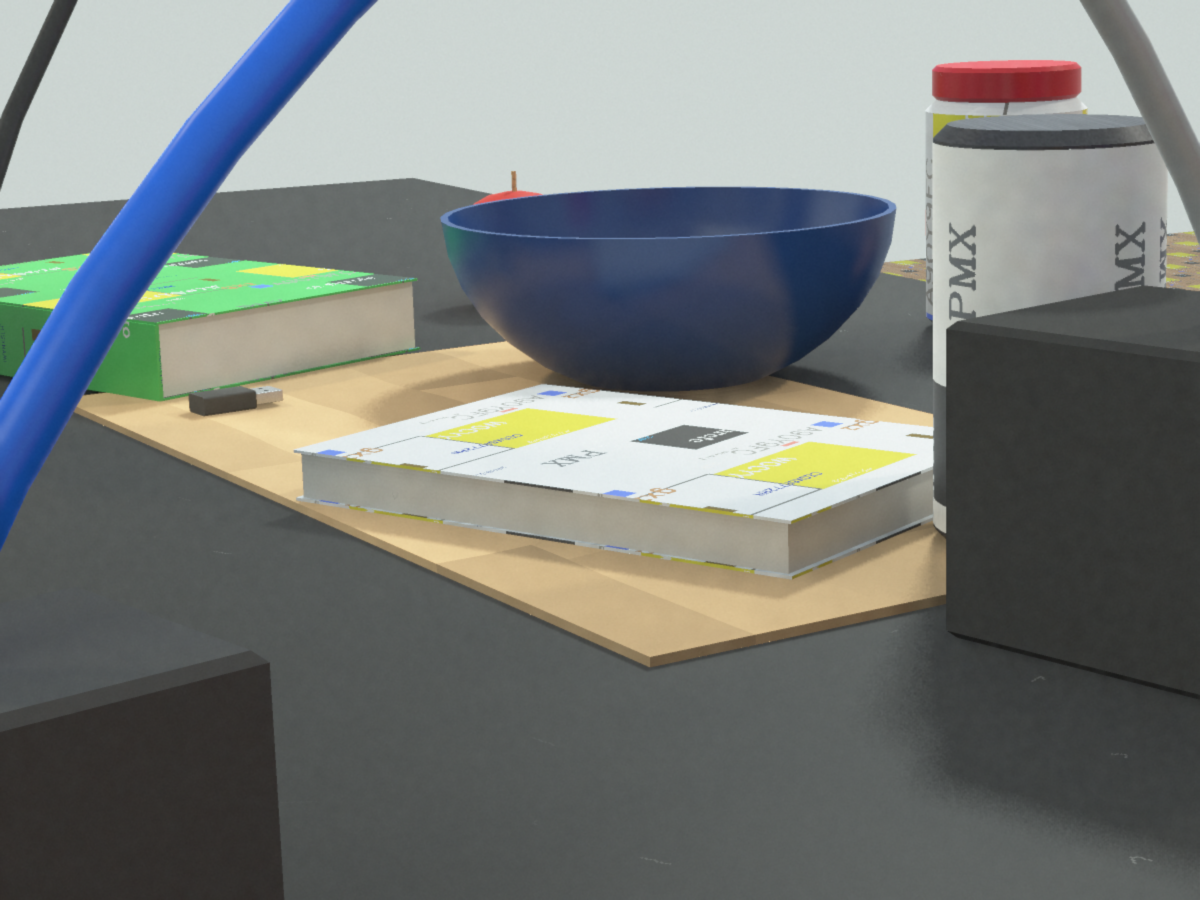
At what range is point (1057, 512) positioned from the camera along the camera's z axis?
585 millimetres

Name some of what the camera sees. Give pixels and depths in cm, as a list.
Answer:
- book (641, 476): 72.6 cm

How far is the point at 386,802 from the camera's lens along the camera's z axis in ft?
1.683

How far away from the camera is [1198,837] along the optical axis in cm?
47.9

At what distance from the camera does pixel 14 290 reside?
106.1 centimetres

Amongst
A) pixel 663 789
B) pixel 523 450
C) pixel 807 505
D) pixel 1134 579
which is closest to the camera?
pixel 663 789

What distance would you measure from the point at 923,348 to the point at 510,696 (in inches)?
19.82

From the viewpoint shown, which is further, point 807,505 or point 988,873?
point 807,505

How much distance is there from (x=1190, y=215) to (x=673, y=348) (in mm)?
358

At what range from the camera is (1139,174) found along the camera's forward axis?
25.90 inches

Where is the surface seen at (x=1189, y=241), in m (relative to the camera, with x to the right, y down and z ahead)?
(1.580, -0.559, 6.408)

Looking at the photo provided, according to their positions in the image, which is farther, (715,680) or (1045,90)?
(1045,90)

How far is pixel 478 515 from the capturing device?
738 millimetres

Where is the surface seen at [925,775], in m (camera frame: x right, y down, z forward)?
(0.071, 0.071, 0.519)

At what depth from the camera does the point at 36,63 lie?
1.381 feet

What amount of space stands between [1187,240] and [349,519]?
594.0cm

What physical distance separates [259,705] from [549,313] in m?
0.557

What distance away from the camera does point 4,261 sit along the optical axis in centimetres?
144.3
